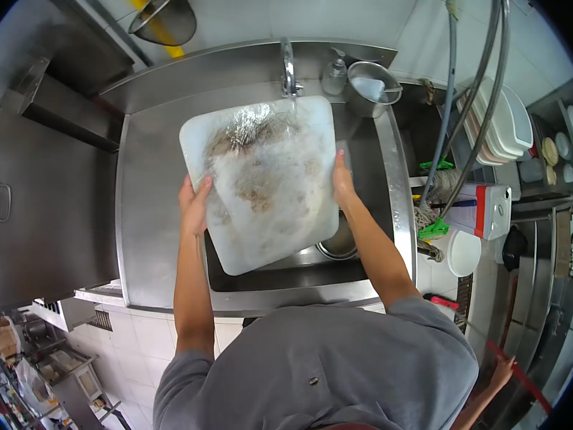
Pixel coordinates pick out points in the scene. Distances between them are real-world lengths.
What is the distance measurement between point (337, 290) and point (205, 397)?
0.433 m

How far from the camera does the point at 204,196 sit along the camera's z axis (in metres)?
0.415

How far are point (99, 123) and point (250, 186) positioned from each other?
1.979 feet

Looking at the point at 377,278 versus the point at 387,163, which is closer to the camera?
the point at 377,278

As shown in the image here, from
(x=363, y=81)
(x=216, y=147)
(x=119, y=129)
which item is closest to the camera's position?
(x=216, y=147)

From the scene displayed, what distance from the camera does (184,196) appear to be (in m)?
0.408

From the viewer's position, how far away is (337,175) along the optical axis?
0.510m

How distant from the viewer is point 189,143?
0.375 m

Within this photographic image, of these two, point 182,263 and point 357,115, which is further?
point 357,115

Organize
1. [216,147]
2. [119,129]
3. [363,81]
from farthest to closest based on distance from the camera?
[119,129] → [363,81] → [216,147]

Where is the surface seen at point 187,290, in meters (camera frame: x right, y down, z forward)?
(-0.196, 0.150, 0.386)

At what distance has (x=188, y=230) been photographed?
416 millimetres

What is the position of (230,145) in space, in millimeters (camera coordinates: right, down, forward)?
(-109, -140, 413)

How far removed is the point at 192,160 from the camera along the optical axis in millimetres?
392

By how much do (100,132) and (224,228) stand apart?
579 mm

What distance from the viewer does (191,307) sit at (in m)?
0.372

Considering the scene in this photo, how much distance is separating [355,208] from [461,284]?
1.644 meters

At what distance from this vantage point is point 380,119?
57.6 centimetres

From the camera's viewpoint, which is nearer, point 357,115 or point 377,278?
point 377,278

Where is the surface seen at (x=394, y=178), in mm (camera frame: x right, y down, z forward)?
(306, -103, 565)

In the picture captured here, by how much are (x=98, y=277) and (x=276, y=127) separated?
759mm

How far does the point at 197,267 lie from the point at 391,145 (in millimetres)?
606

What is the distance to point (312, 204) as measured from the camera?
555 mm
